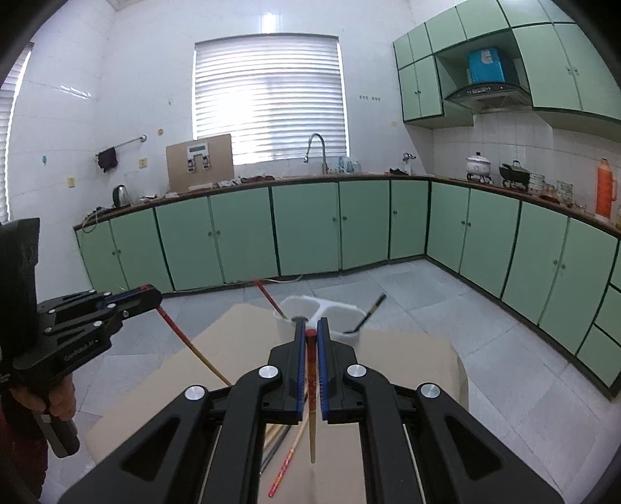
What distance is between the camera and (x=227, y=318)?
588 mm

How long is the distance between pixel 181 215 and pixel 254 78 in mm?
1422

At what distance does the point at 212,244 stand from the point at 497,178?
2.446 m

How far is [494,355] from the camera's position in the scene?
90.2cm

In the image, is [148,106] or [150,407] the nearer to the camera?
[150,407]

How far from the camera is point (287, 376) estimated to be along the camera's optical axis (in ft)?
0.254

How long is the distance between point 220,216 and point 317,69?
1693 millimetres

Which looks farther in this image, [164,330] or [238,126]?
[238,126]

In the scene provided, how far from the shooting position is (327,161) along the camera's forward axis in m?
2.101

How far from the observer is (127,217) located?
4.472 ft

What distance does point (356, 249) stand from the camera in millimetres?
1859

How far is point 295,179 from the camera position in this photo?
5.170ft

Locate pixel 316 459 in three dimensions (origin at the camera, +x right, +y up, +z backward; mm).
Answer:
(9, -271, -248)

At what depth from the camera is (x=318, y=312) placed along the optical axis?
1.275ft

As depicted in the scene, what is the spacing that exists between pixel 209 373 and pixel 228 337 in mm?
114

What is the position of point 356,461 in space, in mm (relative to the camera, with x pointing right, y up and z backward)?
(64, -271, -240)

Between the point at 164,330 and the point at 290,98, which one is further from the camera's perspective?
the point at 290,98

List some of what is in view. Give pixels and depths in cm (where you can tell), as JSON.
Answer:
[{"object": "dark chopstick", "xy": [368, 314]}, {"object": "red chopstick", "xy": [268, 297]}, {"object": "white two-compartment holder", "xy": [342, 310], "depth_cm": 40.1}]
